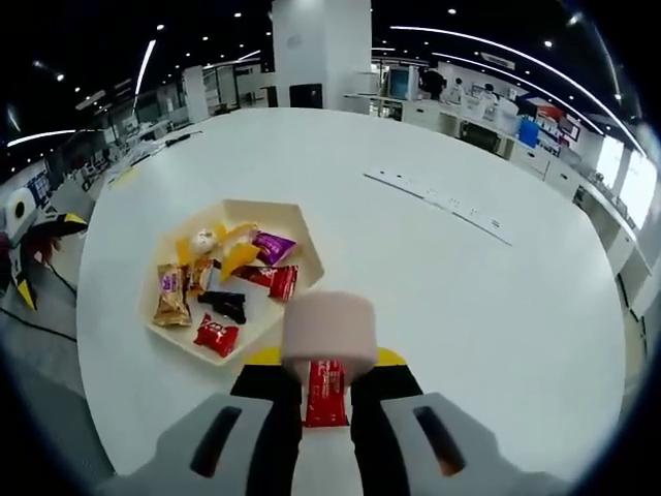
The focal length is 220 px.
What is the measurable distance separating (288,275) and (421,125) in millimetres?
2292

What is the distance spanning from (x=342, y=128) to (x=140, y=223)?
0.67 metres

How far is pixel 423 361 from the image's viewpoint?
0.16 m

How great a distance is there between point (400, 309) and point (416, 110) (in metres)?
2.28

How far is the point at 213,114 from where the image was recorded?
4.75m

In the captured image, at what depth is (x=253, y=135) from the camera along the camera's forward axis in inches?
26.17

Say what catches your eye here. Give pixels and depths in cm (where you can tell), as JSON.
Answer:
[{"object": "tray", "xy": [295, 233], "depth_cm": 24.5}, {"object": "long white strip", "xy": [439, 203], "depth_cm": 32.6}, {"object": "red packet", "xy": [326, 398]}]

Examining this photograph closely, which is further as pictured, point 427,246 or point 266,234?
point 427,246

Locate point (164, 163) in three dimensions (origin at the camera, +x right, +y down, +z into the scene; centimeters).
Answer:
(-58.8, -31.4, 58.1)

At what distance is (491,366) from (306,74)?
10.666ft

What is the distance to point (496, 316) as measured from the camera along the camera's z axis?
0.18m

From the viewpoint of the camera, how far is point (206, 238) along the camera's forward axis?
23.3 cm

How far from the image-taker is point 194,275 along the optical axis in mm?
193

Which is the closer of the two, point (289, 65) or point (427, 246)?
point (427, 246)

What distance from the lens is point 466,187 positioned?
0.38 m

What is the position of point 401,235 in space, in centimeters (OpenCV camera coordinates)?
(9.5, -2.0, 27.2)

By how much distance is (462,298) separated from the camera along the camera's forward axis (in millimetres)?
199

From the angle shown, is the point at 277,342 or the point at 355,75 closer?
the point at 277,342
